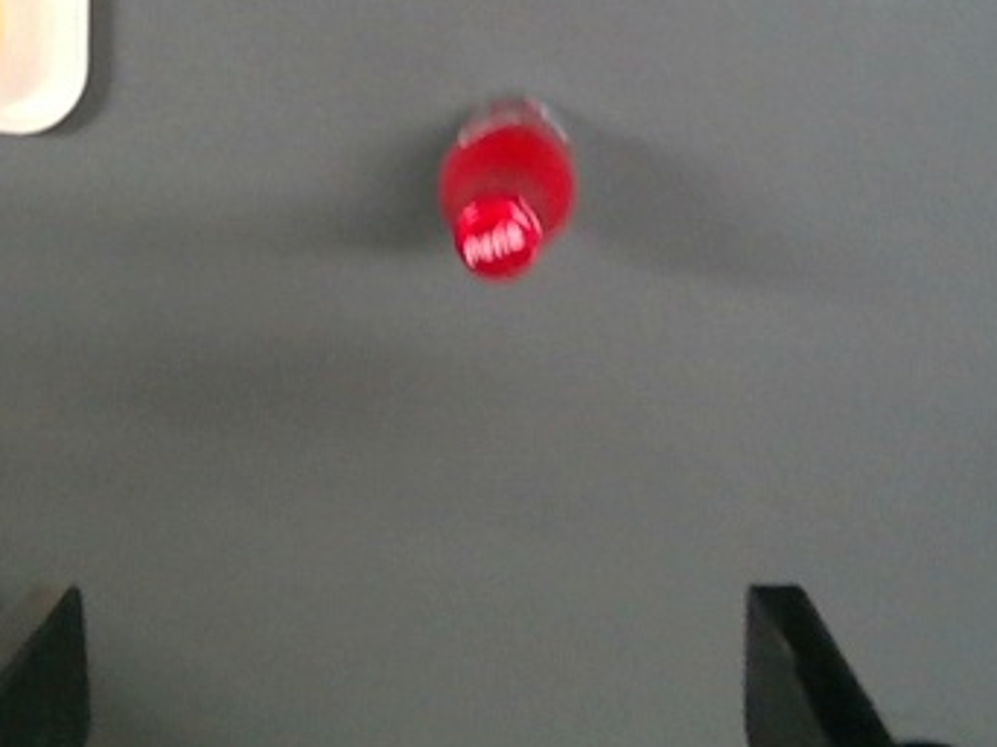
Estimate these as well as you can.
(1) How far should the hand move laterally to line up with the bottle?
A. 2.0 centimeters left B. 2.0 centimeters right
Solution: B.
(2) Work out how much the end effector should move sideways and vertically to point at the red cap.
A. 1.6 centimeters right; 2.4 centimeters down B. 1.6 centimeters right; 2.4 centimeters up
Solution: B.
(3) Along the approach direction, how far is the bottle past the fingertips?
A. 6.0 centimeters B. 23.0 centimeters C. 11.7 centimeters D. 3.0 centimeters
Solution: B.
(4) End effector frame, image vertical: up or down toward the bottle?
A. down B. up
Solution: B.
